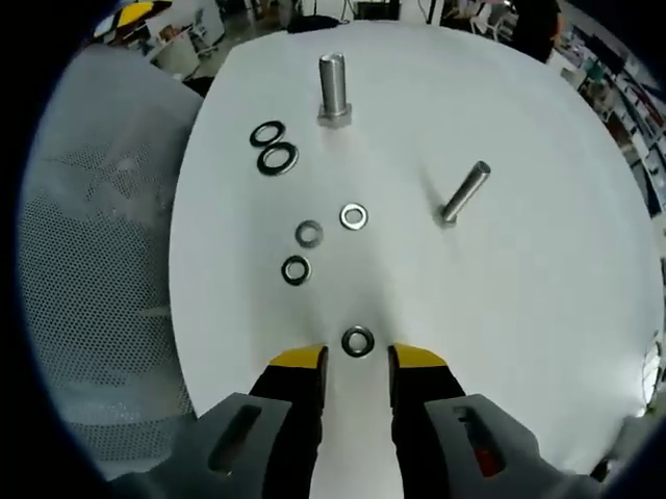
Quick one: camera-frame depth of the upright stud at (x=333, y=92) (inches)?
5.5 in
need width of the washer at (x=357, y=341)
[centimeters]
1.9 cm
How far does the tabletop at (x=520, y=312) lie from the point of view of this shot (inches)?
4.8 in
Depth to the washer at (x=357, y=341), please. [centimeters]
12.3 cm
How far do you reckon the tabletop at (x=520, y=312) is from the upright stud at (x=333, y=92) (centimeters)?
21.9 cm
